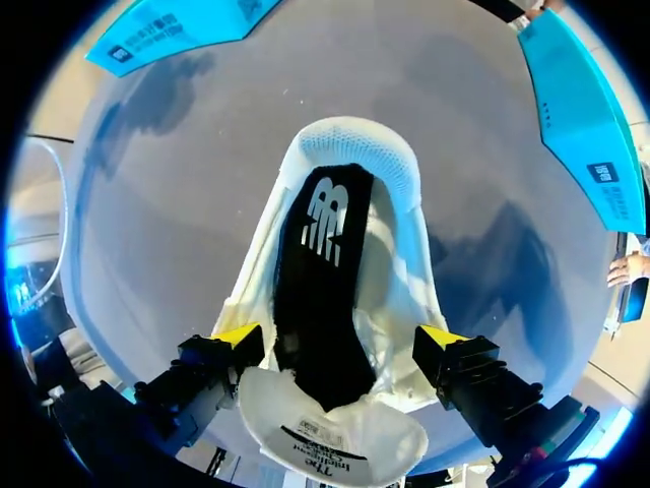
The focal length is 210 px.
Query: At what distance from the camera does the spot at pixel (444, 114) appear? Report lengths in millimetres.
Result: The depth is 161 millimeters.
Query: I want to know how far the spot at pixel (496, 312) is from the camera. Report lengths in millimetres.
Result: Approximately 187 millimeters.
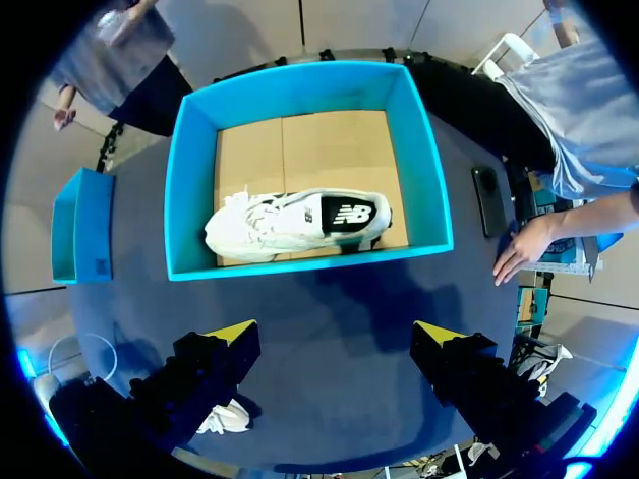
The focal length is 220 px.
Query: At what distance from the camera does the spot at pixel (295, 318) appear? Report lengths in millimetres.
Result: The depth is 364 millimeters.
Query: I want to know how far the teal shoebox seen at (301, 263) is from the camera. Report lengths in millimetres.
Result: Approximately 229 millimeters.
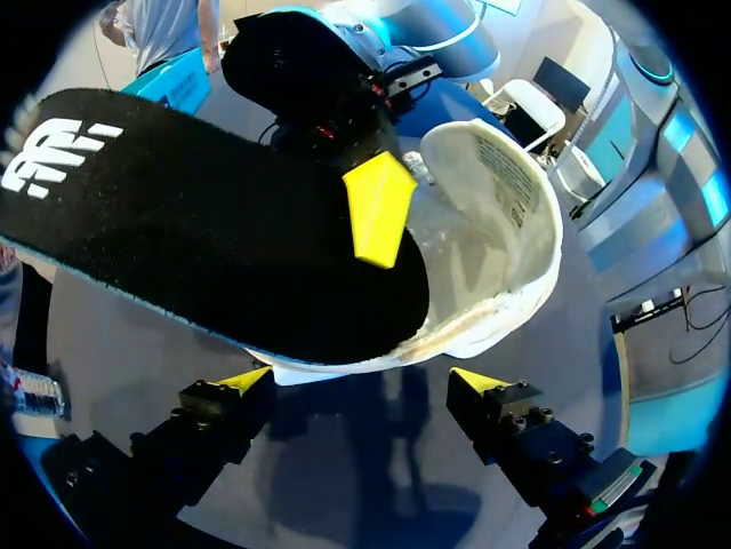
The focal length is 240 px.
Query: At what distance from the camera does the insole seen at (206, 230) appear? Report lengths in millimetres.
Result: The depth is 49 millimeters.
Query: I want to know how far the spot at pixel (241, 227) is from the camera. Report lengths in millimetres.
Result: Approximately 57 millimeters.
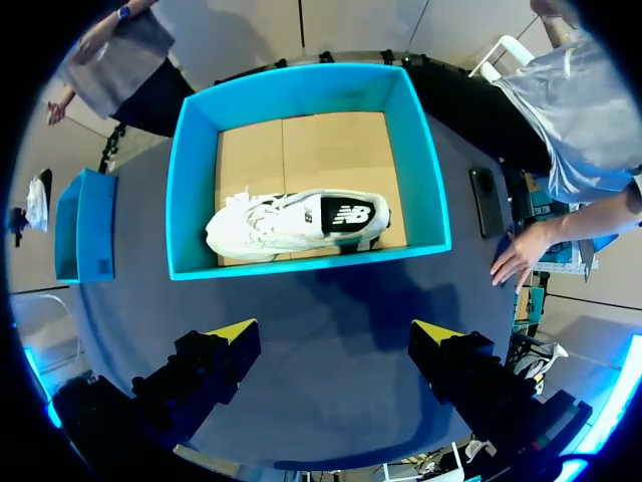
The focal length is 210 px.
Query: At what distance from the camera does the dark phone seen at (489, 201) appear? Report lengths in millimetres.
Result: The depth is 380 millimeters.
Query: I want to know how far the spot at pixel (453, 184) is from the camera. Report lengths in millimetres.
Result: Approximately 384 millimeters.
